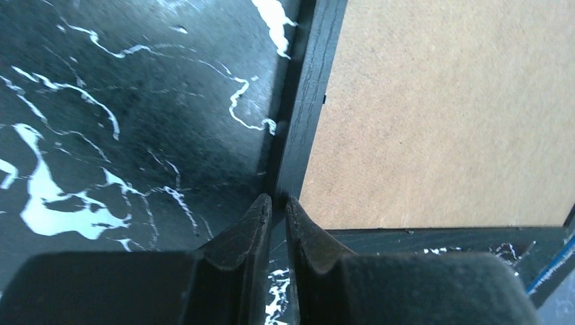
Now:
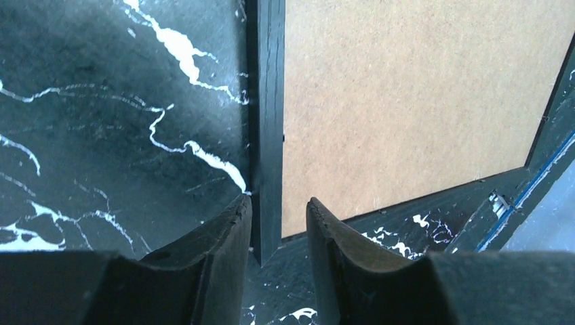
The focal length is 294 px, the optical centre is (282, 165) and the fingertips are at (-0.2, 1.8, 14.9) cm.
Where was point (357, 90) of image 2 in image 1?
[413, 72]
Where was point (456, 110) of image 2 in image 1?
[509, 135]
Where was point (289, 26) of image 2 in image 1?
out of view
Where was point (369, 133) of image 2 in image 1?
[415, 129]
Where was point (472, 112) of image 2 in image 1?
[524, 142]
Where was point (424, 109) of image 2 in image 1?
[477, 121]
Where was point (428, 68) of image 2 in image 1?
[492, 74]
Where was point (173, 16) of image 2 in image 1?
out of view
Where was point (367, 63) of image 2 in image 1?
[431, 43]
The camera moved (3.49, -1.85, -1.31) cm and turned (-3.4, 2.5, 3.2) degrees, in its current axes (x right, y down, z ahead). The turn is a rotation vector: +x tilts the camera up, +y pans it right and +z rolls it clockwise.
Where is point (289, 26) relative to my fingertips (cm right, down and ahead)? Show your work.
In image 1: out of view, so can't triangulate
Depth ≈ 15.0 cm
Right of the camera = (x - centre x) · depth / focal length = (289 - 282) · 15.0 / 294 = 0.4 cm
Down from the camera = (y - centre y) · depth / focal length = (26 - 165) · 15.0 / 294 = -7.1 cm
Offset = (right, down, depth) - fingertips = (0.4, -7.1, 15.0) - (-0.2, 1.8, 14.9) = (0.6, -8.9, 0.1) cm
Would closing now pinch that exact spot? no
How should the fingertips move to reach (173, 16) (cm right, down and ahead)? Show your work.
In image 1: out of view, so can't triangulate
Depth ≈ 13.4 cm
Right of the camera = (x - centre x) · depth / focal length = (173 - 282) · 13.4 / 294 = -5.0 cm
Down from the camera = (y - centre y) · depth / focal length = (16 - 165) · 13.4 / 294 = -6.8 cm
Offset = (right, down, depth) - fingertips = (-5.0, -6.8, 13.4) - (-0.2, 1.8, 14.9) = (-4.8, -8.6, -1.5) cm
Would closing now pinch that exact spot? no
